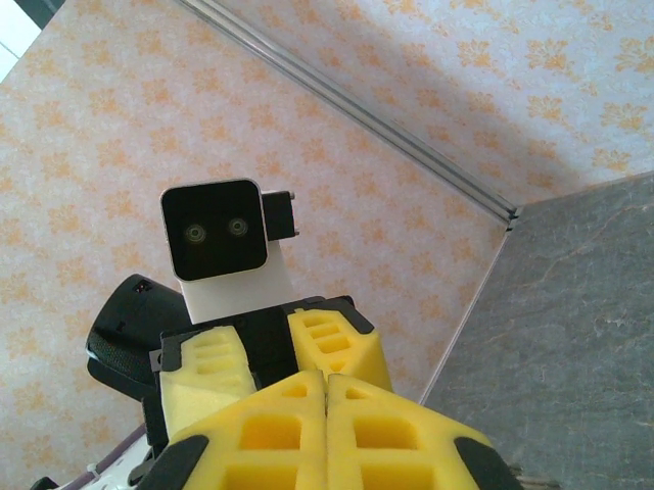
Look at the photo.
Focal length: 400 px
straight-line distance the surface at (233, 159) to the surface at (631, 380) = 0.679 m
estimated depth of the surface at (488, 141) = 0.686 m
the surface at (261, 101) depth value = 0.779 m
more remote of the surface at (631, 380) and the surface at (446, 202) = The surface at (446, 202)
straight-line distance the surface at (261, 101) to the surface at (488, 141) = 0.432 m
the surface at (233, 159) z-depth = 0.764 m
